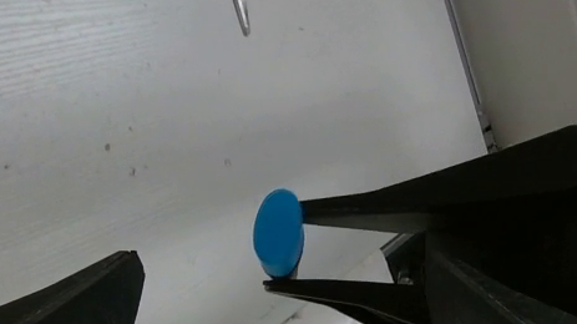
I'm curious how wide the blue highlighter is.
I'd put it at 0.019 m.
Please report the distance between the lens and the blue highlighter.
Estimated at 0.183 m.
